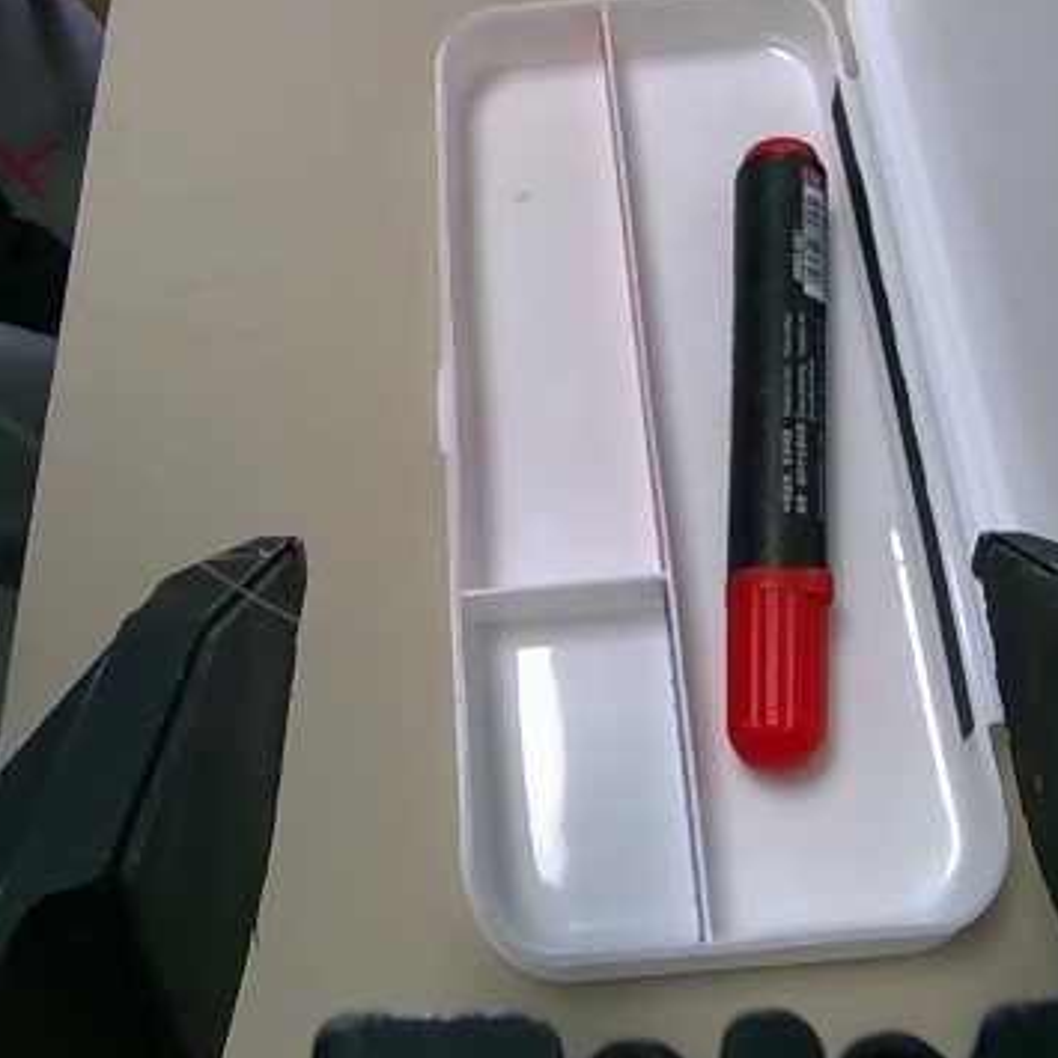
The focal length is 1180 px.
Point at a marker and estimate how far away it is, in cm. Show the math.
Position in the image: (779, 445)
Edges: (731, 454), (824, 454)
Apparent span = 824 - 731 = 93 px
Real span ≈ 1.6 cm
Depth = focal length * real span / apparent span = 1180 * 1.6 / 93 = 20.3 cm
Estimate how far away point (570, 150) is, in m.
0.251
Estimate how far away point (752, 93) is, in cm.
25.1
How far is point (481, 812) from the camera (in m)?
0.195
